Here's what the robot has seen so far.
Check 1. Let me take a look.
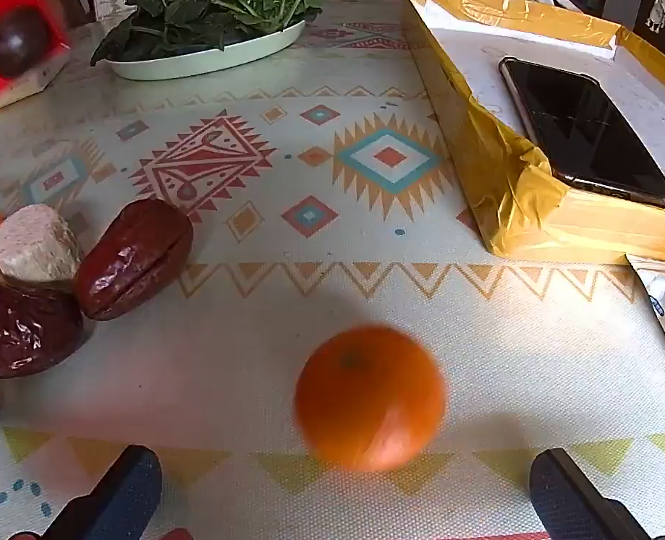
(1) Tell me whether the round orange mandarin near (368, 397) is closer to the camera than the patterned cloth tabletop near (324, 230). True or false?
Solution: true
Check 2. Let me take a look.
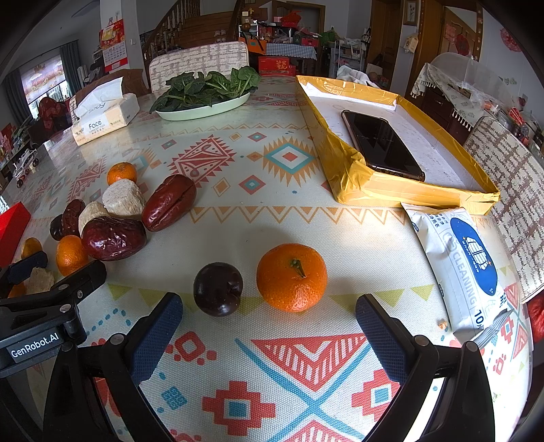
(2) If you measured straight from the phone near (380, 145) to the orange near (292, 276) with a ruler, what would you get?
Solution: 0.201 meters
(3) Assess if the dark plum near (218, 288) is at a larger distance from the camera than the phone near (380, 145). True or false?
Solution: false
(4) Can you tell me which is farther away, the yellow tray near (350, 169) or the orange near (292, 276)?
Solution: the yellow tray
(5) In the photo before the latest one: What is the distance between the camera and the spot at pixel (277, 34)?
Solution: 0.289 meters
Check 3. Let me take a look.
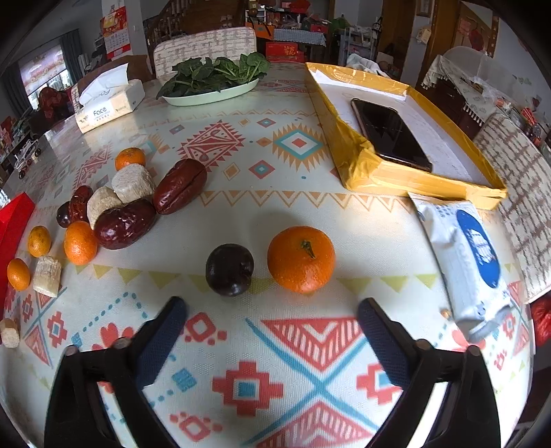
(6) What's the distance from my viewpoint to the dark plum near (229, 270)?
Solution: 0.105 meters
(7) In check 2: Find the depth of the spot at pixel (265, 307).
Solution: 0.112 meters
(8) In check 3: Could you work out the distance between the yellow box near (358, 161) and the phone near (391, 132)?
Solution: 0.125 meters
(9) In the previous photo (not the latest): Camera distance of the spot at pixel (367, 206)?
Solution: 0.159 meters
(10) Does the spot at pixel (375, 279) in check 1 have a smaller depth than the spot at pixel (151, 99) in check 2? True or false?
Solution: true
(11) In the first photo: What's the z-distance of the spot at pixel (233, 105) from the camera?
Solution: 0.251 meters
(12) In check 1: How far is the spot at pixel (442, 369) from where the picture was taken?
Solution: 0.129 meters
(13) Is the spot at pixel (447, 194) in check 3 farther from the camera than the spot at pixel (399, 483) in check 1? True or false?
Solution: true
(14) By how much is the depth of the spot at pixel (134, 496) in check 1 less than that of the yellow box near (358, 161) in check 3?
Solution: 0.049 meters
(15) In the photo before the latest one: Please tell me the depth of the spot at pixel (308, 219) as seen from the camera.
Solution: 0.150 meters
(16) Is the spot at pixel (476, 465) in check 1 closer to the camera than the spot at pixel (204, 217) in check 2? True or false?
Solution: true
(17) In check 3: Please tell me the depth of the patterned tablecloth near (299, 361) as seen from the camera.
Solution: 0.098 meters
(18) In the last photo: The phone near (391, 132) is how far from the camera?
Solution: 0.198 meters
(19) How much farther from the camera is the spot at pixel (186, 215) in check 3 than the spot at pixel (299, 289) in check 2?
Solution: 0.058 meters
